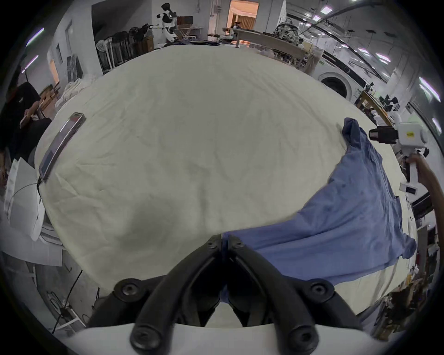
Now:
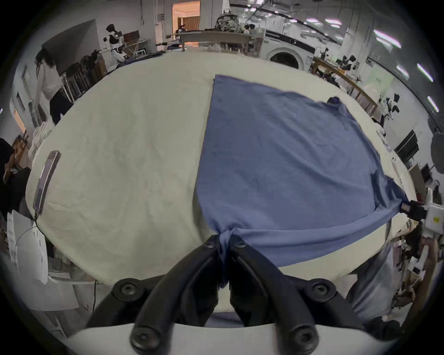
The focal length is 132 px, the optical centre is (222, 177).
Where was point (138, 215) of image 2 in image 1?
[176, 243]
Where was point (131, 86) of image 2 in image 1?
[185, 65]
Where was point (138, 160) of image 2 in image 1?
[189, 165]
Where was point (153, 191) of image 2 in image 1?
[205, 217]
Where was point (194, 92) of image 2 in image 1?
[262, 96]
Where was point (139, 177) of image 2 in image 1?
[187, 191]
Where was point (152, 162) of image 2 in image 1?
[208, 174]
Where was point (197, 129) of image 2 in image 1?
[269, 147]
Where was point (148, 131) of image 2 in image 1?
[207, 127]
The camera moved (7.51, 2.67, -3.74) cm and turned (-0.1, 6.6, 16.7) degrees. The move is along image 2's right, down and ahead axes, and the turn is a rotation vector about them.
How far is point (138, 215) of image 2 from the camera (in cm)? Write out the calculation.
In image 1: (176, 243)
Lens distortion: too large to triangulate
Depth by eye ≈ 14.9 cm
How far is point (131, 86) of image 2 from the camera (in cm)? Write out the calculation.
In image 1: (185, 65)
Lens distortion: too large to triangulate
Depth by eye ≈ 30.2 cm
